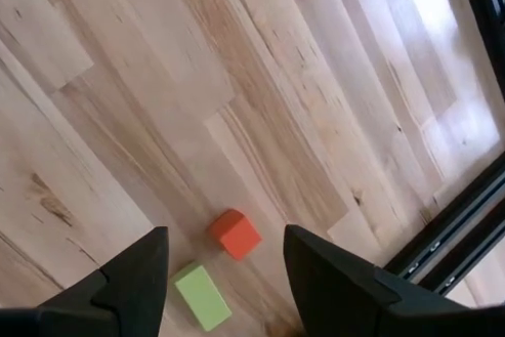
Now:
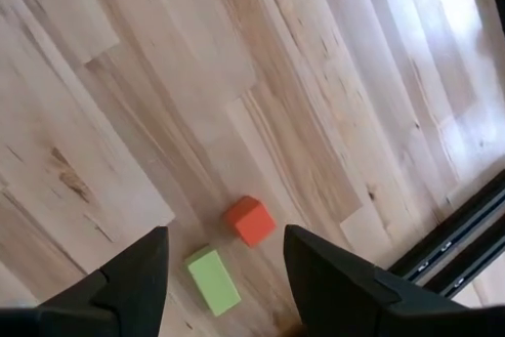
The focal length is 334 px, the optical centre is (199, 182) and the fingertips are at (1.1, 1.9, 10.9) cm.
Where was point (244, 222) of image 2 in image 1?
[229, 235]
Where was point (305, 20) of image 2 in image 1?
[280, 32]
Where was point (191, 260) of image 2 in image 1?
[178, 277]
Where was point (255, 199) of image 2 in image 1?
[239, 211]
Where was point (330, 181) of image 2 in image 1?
[314, 189]
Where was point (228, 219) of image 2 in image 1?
[213, 233]
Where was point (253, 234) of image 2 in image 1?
[239, 247]
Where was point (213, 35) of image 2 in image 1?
[188, 52]
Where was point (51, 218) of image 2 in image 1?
[34, 244]
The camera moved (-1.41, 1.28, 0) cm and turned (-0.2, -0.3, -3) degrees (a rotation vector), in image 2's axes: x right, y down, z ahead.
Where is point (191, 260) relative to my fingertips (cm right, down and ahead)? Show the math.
Same point in image 1: (178, 277)
Lens distortion: small
Without the rotation = (178, 277) rotated by (0.2, 0.3, 3) degrees = (175, 275)
Shift in x = 175 - 191 = -16 px
Pixels from centre = 175 - 199 = -24 px
Depth = (focal length × move right - pixels from centre × move ahead) / shift = (334 × (-1.41) - (-24) × 0) / (-16) = (-470.94 - 0) / (-16) = -470.94 / (-16) = 29.4 cm
Right of the camera = (x - centre x) × depth / focal length = (191 - 199) × 29.4 / 334 = -0.7 cm
Down from the camera = (y - centre y) × depth / focal length = (260 - 182) × 29.4 / 334 = 6.9 cm
Offset = (right, down, depth) - fingertips = (-0.7, 6.9, 29.4) - (1.1, 1.9, 10.9) = (-1.8, 5.0, 18.5) cm
Between the fingers? no
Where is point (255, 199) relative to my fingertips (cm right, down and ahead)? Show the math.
Same point in image 1: (239, 211)
Lens distortion: small
Without the rotation = (239, 211) rotated by (0.2, 0.3, 3) degrees = (239, 212)
Shift in x = 239 - 255 = -16 px
Pixels from centre = 239 - 199 = 40 px
Depth = (focal length × move right - pixels from centre × move ahead) / shift = (334 × (-1.41) - 40 × 0) / (-16) = (-470.94 - 0) / (-16) = -470.94 / (-16) = 29.4 cm
Right of the camera = (x - centre x) × depth / focal length = (255 - 199) × 29.4 / 334 = 4.9 cm
Down from the camera = (y - centre y) × depth / focal length = (199 - 182) × 29.4 / 334 = 1.5 cm
Offset = (right, down, depth) - fingertips = (4.9, 1.5, 29.4) - (1.1, 1.9, 10.9) = (3.8, -0.4, 18.5) cm
Between the fingers? no
